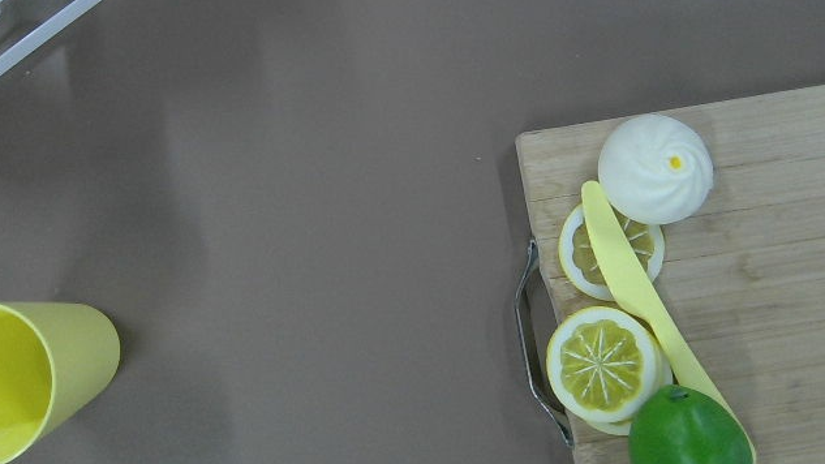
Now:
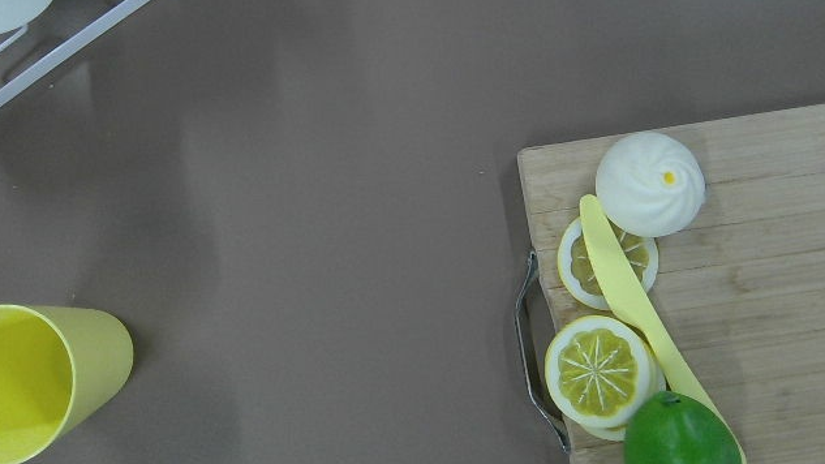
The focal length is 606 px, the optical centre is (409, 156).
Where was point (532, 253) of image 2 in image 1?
[532, 242]
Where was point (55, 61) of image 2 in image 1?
[30, 47]
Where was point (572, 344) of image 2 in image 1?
[575, 336]
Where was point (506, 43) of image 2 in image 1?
[503, 22]
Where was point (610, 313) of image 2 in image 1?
[614, 304]
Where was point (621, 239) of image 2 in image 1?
[624, 226]
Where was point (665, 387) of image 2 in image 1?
[672, 380]
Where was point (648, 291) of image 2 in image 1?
[653, 280]
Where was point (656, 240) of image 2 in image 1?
[662, 227]
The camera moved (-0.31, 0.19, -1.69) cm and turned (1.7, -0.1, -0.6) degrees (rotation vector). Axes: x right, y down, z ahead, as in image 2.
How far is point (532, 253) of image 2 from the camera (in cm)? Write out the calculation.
Match in image 1: (532, 242)
Lens distortion: small
With the camera's turn undone = (532, 242) rotated by (-1.7, 0.1, 0.6) degrees = (533, 262)
Shift in y = 262 - 253 = 9 px, too small to triangulate
Estimated depth ≈ 36.3 cm
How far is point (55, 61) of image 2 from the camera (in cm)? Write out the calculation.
Match in image 1: (30, 47)
Lens distortion: small
With the camera's turn undone = (30, 47) rotated by (-1.7, 0.1, 0.6) degrees = (34, 62)
Shift in x = 34 - 55 = -21 px
Pixels from centre = 34 - 409 = -375 px
Depth = (focal length × move right - pixels from centre × move ahead) / shift = (606 × (-0.31) - (-375) × (-1.69)) / (-21) = (-187.86 - 633.75) / (-21) = -821.61 / (-21) = 39.1 cm
